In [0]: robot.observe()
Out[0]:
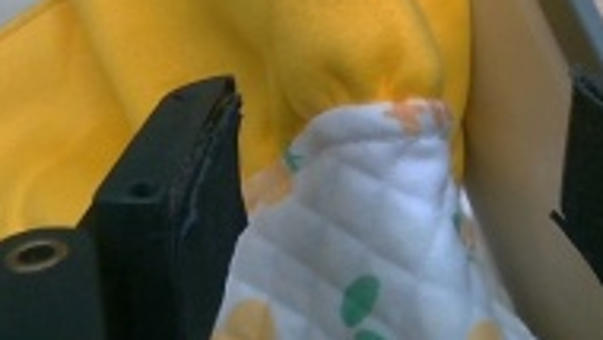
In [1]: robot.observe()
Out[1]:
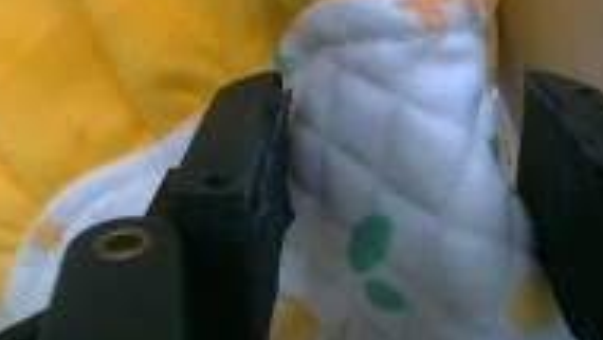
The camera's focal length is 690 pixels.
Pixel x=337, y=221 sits 91 mm from the camera.
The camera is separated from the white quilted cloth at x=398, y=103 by 84 mm.
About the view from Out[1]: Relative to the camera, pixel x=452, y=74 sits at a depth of 81 mm.
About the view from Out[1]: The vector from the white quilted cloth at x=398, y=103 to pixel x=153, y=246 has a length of 34 mm.
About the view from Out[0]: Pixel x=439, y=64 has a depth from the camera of 115 mm.
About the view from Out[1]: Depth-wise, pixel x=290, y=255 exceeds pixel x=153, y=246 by 31 mm.
